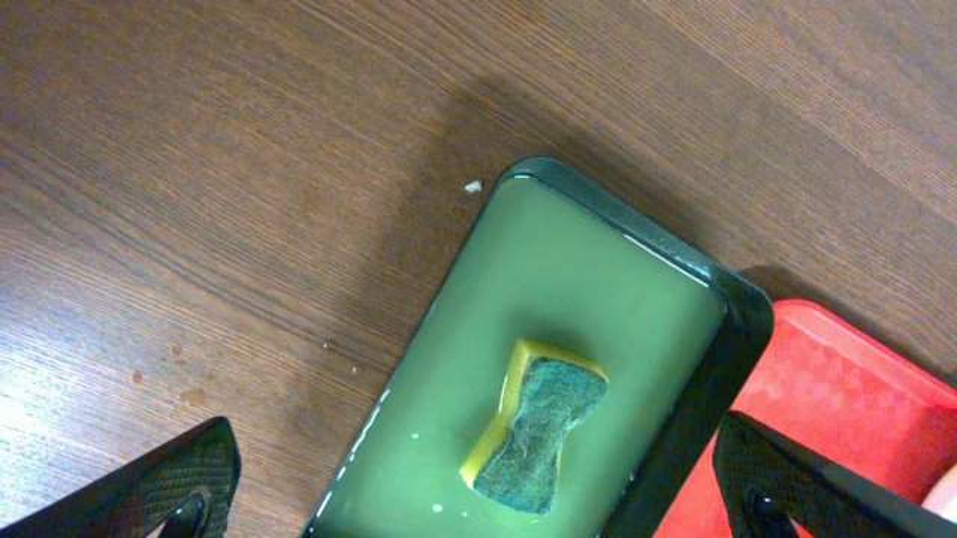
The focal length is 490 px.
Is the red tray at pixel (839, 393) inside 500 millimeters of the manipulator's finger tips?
yes
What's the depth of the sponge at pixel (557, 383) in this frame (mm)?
It's 279 millimeters away.
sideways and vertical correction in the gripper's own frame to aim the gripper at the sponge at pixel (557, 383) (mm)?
It's 45 millimeters right and 109 millimeters down.
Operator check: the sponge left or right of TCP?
Confirmed: right.
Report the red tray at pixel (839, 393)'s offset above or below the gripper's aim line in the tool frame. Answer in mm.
Shift 159 millimeters down.
